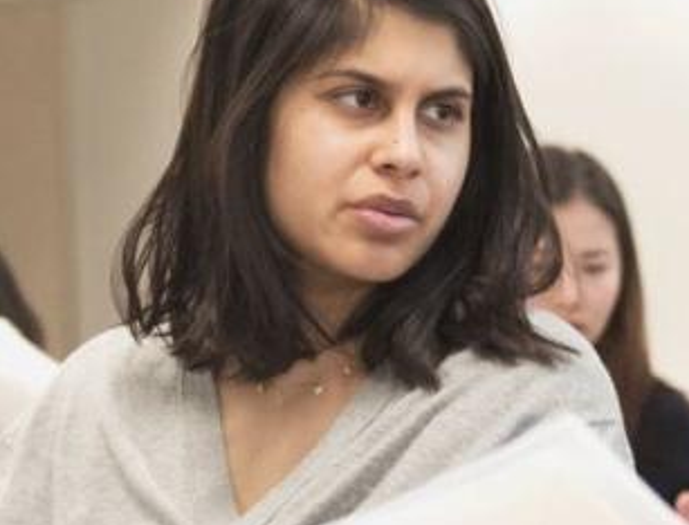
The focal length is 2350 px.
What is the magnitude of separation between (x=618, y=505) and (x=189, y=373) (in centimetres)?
114

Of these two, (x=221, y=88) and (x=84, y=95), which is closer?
(x=221, y=88)

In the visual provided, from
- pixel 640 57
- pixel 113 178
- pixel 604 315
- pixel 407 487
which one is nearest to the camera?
pixel 407 487

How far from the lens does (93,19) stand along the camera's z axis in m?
8.49

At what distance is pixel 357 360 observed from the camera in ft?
6.45

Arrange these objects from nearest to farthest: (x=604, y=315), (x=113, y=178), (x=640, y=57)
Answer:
1. (x=604, y=315)
2. (x=640, y=57)
3. (x=113, y=178)

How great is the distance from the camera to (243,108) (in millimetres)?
1977

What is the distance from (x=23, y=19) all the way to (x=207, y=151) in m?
6.80

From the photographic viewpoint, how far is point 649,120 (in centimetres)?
707

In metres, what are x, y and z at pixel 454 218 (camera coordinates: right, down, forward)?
(0.09, -0.04, 2.01)

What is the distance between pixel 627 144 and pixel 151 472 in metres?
5.34

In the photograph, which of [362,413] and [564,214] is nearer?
[362,413]

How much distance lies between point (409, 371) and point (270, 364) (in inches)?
5.1

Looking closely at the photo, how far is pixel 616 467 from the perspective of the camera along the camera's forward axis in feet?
2.94

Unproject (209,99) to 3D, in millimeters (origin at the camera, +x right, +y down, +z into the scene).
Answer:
(-116, -140, 2045)

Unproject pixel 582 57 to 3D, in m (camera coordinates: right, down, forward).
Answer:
(0.73, -0.63, 7.26)

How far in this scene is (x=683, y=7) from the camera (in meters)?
7.02

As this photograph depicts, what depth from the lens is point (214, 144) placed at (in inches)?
79.5

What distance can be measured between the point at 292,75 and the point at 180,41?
6.39 m

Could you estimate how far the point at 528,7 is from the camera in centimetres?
741

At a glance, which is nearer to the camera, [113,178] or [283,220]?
[283,220]

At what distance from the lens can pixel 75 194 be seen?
851 centimetres

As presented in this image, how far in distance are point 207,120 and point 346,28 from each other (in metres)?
0.17
